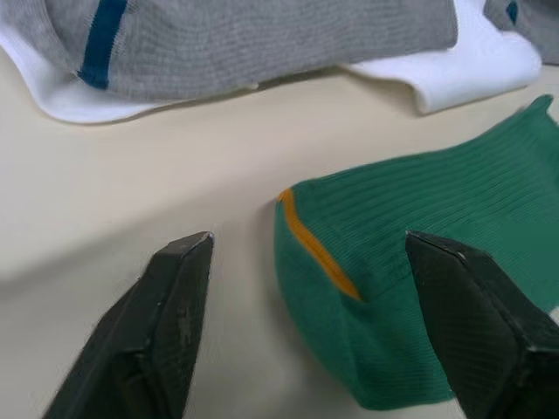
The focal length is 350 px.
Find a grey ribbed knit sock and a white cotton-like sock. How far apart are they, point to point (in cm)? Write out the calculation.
Grey ribbed knit sock: pixel (134, 48), depth ≈ 11.8 cm
White cotton-like sock: pixel (490, 63), depth ≈ 18.3 cm
Offset across the image ≈ 16.4 cm
Depth offset = 18.3 - 11.8 = 6.5 cm
Distance = sqrt(offset across the image^2 + depth offset^2) = sqrt(16.4^2 + 6.5^2) = 17.6 cm
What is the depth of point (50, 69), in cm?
11.0
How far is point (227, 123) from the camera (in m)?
0.14
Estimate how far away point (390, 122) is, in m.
0.16
